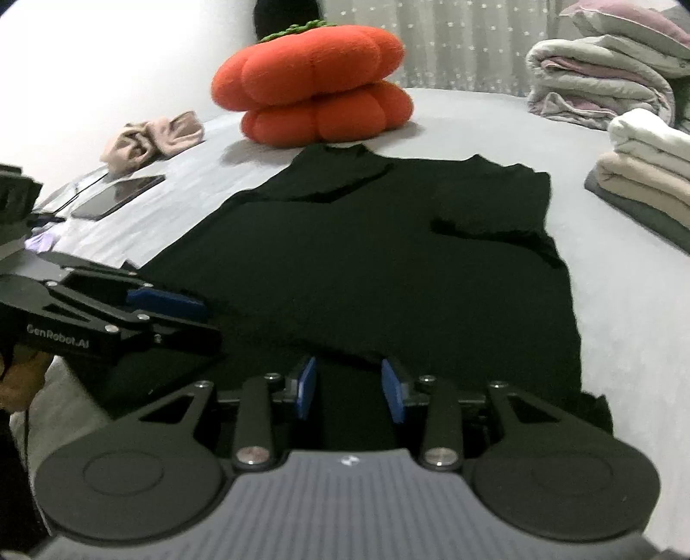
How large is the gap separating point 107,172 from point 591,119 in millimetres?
1511

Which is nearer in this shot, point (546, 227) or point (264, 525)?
point (264, 525)

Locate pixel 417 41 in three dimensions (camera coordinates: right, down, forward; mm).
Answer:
(496, -1756, 1779)

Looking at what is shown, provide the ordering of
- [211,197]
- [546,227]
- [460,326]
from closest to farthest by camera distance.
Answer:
[460,326] → [546,227] → [211,197]

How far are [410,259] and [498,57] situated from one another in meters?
2.339

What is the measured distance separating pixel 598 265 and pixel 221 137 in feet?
2.959

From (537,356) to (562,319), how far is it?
37 millimetres

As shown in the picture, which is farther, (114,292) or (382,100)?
(382,100)

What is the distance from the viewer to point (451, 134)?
1.810 feet

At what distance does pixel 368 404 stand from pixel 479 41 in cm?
247.2

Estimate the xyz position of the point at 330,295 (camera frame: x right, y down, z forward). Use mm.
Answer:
(-12, 7, 218)

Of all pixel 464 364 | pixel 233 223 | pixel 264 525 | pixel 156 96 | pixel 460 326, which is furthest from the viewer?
pixel 156 96

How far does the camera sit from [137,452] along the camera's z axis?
0.048 meters

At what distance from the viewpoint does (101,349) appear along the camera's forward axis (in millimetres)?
114

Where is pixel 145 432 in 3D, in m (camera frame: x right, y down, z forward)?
(-0.045, 0.033, 0.055)

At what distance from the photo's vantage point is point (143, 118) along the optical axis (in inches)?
56.03

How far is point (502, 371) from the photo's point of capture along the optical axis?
15.1 cm

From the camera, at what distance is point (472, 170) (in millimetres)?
364

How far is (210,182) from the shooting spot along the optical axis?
0.467 meters

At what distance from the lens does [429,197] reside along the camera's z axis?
31.9 centimetres

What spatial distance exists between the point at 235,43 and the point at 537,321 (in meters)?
2.632

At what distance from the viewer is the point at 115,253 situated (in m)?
0.324
